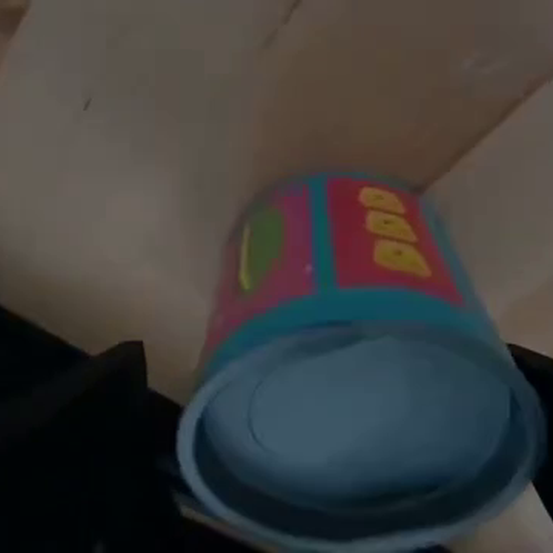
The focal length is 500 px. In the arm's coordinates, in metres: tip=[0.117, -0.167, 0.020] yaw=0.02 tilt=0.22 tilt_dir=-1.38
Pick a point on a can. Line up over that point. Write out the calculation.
Can: pixel (354, 361)
Spot straight below the gripper: (327, 368)
Offset right in the picture ~ 0.002 m
Offset up in the picture ~ 0.016 m
Picture right, in the arm's axes = (cos(yaw), sin(yaw)) = (cos(0.02), sin(0.02)) = (1.000, 0.020)
Picture up, in the arm's axes = (-sin(yaw), cos(yaw)) = (-0.020, 1.000)
Move = offset right * picture right + offset up * picture up = 0.002 * (1.000, 0.020) + 0.016 * (-0.020, 1.000) = (0.002, 0.016) m
New position = tip + move = (0.117, -0.167) + (0.002, 0.016) = (0.119, -0.151) m
Distance to move = sqrt(0.002**2 + 0.016**2) = 0.016 m
Lined up to begin with (within 0.02 m)? 0.016 < 0.02, so yes
